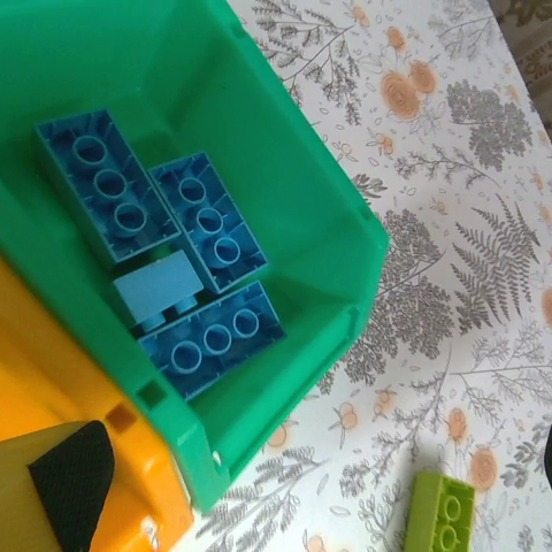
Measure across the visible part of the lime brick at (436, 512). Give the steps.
Real size ≈ 3.8 cm
Edges: (409, 510), (471, 516)
Size in pixels = √((471 − 409)² + (516 − 510)²) = 62 px
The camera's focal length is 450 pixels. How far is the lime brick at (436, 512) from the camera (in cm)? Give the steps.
Depth = focal length × real size / size in pixels = 450 × 3.8 / 62 = 27.6 cm
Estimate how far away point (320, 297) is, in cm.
23.3
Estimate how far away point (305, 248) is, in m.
0.220
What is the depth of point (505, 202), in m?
0.405
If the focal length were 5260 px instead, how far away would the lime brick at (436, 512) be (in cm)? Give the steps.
Depth = focal length × real size / size in pixels = 5260 × 3.8 / 62 = 322.4 cm
